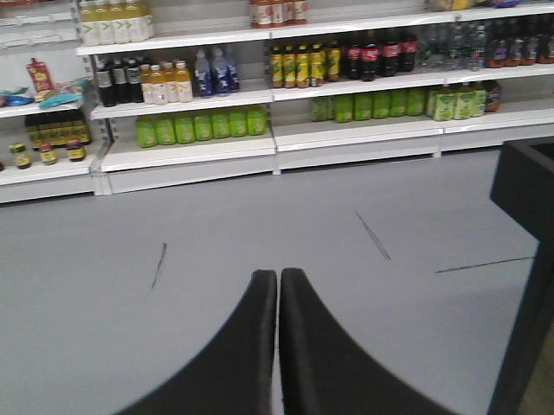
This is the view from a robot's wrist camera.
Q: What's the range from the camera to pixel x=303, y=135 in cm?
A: 238
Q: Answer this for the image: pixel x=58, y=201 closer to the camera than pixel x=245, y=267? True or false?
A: False
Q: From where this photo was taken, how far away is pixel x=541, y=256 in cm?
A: 70
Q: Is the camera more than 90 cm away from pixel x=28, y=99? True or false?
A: True
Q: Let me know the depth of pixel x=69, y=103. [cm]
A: 208
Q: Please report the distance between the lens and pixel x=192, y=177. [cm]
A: 228
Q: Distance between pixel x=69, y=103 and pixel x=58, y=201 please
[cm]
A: 52
